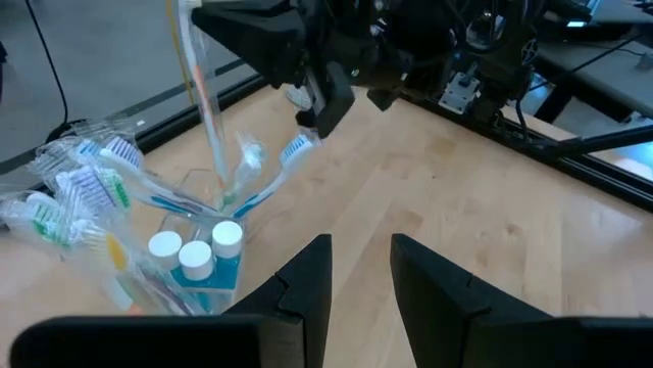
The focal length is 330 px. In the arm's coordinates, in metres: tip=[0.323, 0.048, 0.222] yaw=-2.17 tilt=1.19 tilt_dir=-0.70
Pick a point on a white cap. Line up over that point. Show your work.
White cap: pixel (228, 230)
Where the gripper would land: below the image
Offset right in the image ~ -0.061 m
Offset up in the image ~ 0.098 m
Image right, in the arm's axes = (cos(yaw), sin(yaw)) = (cos(-2.17), sin(-2.17)) = (-0.564, -0.826)
Image up, in the arm's axes = (-sin(yaw), cos(yaw)) = (0.826, -0.564)
Move = offset right * image right + offset up * image up = -0.061 * (-0.564, -0.826) + 0.098 * (0.826, -0.564) = (0.115, -0.005) m
New position = tip + move = (0.323, 0.048) + (0.115, -0.005) = (0.438, 0.043) m
Length of the move = sqrt(0.115**2 + (-0.005)**2) = 0.115 m
Lined up before moving (within 0.02 m)? 0.115 >= 0.02, so no
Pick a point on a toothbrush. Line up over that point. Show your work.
Toothbrush: pixel (300, 146)
Where the gripper would land: below the image
Offset right in the image ~ -0.018 m
Offset up in the image ~ 0.124 m
Image right, in the arm's axes = (cos(yaw), sin(yaw)) = (cos(-2.17), sin(-2.17)) = (-0.564, -0.826)
Image up, in the arm's axes = (-sin(yaw), cos(yaw)) = (0.826, -0.564)
Move = offset right * image right + offset up * image up = -0.018 * (-0.564, -0.826) + 0.124 * (0.826, -0.564) = (0.113, -0.055) m
New position = tip + move = (0.323, 0.048) + (0.113, -0.055) = (0.436, -0.007) m
Length of the move = sqrt(0.113**2 + (-0.055)**2) = 0.126 m
Lined up before moving (within 0.02 m)? 0.126 >= 0.02, so no
